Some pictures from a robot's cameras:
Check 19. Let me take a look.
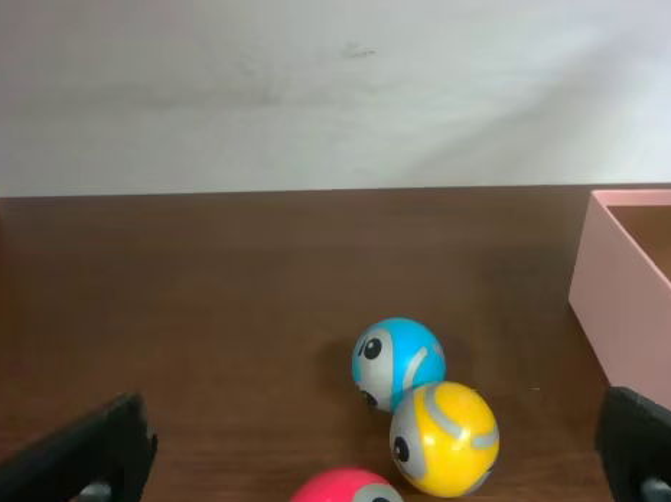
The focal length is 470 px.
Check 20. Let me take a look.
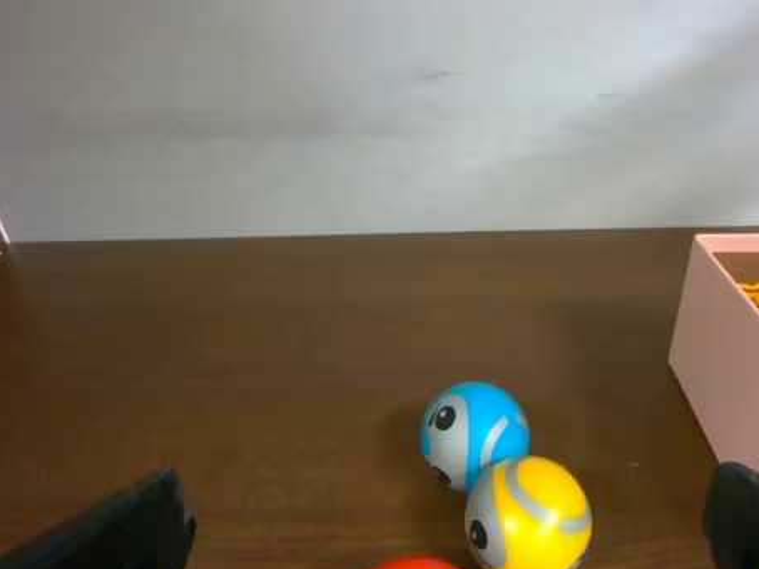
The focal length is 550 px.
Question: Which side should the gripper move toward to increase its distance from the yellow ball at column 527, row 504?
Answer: left

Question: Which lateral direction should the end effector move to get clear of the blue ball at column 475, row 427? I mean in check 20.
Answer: left

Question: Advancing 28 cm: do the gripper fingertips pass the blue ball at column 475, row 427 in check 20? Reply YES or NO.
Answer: YES

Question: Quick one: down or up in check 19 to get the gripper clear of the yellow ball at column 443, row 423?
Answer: up

